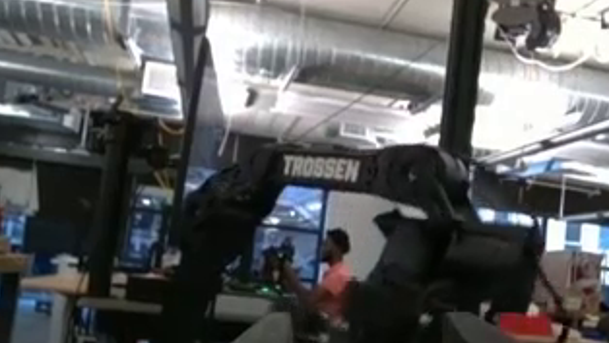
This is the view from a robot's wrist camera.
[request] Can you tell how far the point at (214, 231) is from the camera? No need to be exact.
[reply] 68 centimetres
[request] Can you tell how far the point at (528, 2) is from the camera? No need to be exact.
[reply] 329 centimetres
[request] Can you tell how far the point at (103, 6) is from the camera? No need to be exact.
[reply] 377 centimetres
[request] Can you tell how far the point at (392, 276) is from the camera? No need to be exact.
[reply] 50 centimetres
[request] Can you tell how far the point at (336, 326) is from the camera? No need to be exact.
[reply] 51 centimetres
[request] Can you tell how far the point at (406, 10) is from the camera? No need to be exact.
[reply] 360 centimetres
